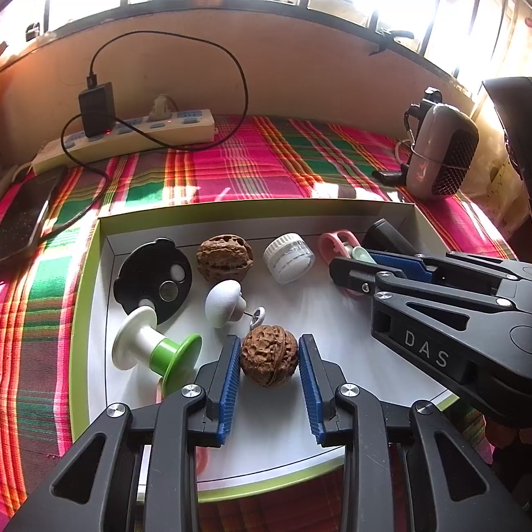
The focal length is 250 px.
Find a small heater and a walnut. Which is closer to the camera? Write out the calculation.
Small heater: pixel (444, 145), depth: about 20.2 cm
Walnut: pixel (269, 350), depth: about 10.8 cm
Depths: 10.8 < 20.2
Closer to the camera: walnut
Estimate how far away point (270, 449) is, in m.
0.101
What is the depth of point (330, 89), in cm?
35.2
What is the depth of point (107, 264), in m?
0.135
